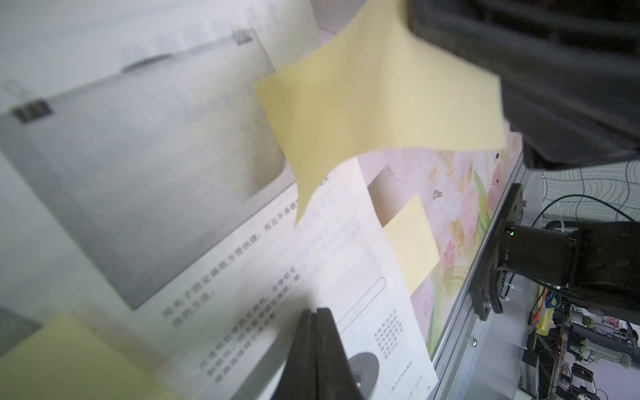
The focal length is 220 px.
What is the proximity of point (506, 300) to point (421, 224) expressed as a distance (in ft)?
1.031

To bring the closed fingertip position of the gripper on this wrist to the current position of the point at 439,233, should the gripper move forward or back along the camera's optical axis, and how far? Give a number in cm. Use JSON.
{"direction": "forward", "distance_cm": 9.9}

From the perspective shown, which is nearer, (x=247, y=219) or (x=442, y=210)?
(x=247, y=219)

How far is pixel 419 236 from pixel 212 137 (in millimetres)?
153

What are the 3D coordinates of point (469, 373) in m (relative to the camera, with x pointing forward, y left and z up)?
(0.287, -0.196, -0.213)

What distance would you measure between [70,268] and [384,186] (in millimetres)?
130

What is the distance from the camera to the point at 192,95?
6.6 centimetres

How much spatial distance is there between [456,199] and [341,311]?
16.1 centimetres

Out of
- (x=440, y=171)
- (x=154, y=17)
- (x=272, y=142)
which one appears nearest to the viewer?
(x=154, y=17)

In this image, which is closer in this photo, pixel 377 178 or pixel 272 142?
pixel 272 142

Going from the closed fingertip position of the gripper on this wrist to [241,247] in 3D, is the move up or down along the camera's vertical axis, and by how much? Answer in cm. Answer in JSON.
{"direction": "up", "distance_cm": 3.3}

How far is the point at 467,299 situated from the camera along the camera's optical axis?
259 millimetres

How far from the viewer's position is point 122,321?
0.062m

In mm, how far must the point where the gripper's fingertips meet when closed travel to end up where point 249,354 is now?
28

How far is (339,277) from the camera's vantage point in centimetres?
11.0

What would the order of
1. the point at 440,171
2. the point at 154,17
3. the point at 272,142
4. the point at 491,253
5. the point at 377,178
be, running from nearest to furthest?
the point at 154,17, the point at 272,142, the point at 377,178, the point at 440,171, the point at 491,253

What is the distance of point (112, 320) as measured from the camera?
61 millimetres

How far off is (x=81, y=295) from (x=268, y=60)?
0.273 ft

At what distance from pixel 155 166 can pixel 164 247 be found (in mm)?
22

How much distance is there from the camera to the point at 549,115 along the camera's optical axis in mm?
61

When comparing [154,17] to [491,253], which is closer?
[154,17]

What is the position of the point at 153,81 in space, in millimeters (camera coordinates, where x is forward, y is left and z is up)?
(61, 44, 29)

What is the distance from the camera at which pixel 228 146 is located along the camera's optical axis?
0.074m

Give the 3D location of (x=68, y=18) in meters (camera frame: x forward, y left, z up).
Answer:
(0.051, 0.056, 0.038)

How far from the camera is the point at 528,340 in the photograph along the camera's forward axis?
563mm

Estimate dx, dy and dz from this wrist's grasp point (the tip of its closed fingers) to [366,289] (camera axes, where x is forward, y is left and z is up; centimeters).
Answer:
(2.7, -2.7, 0.3)

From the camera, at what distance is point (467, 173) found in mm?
219
